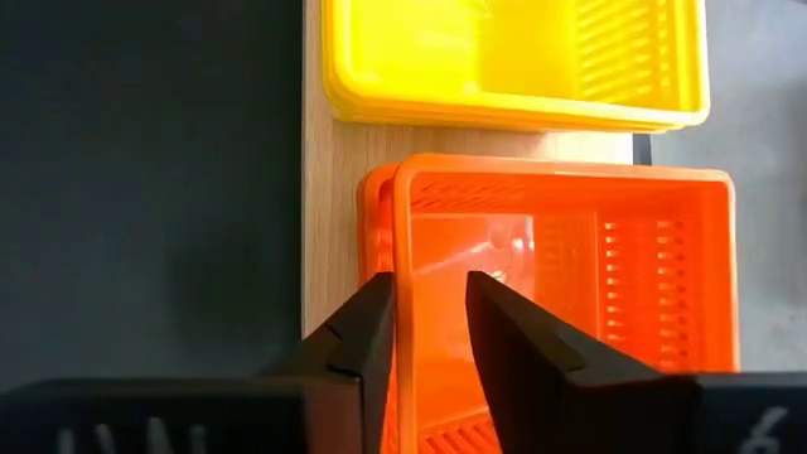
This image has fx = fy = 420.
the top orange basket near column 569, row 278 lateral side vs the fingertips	right
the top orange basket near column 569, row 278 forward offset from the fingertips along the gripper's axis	92 mm
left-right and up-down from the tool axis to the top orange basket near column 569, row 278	right 75 mm / down 42 mm
